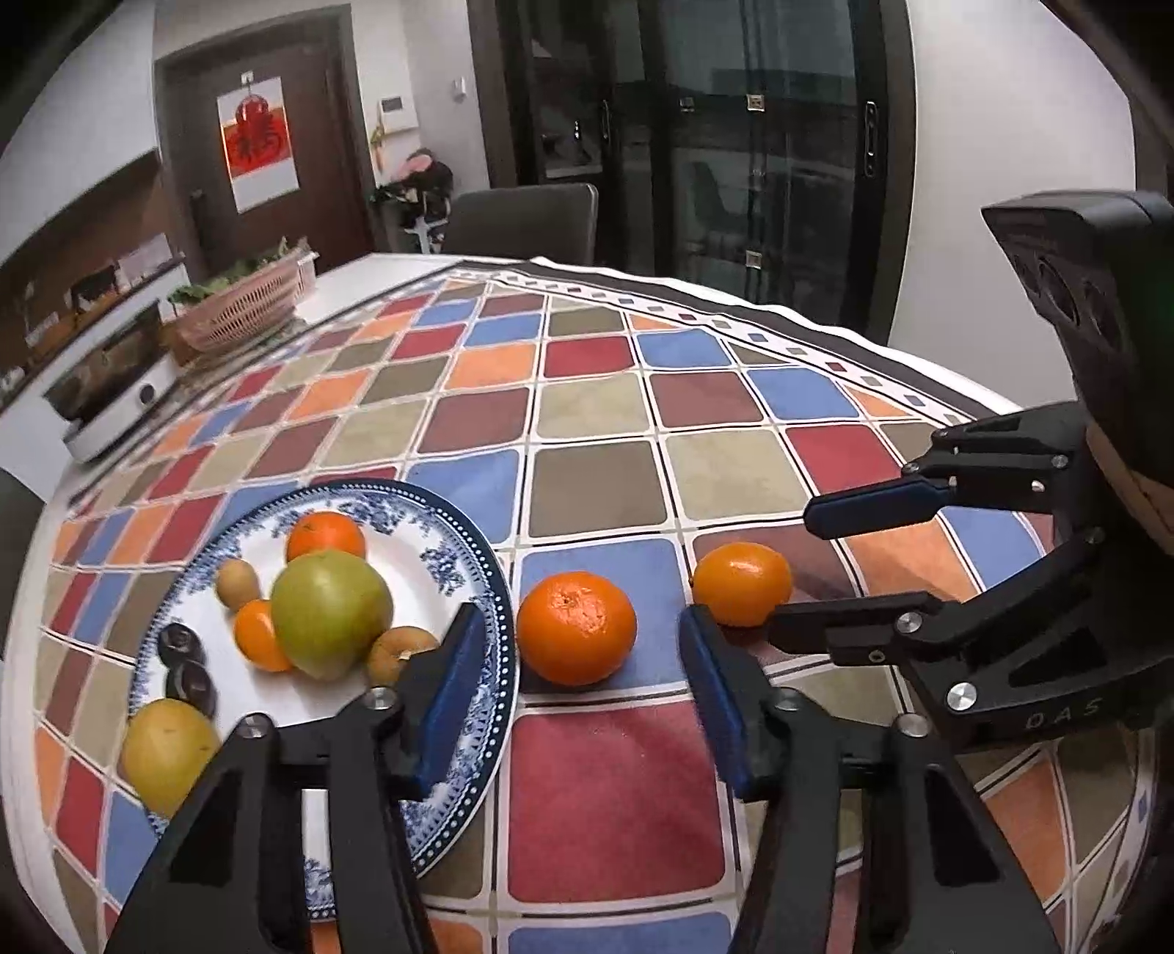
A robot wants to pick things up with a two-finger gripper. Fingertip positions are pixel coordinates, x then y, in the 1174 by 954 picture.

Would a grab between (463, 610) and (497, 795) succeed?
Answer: No

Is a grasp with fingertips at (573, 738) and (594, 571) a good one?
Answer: Yes

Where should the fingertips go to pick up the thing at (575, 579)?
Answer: [[561, 567], [599, 744]]

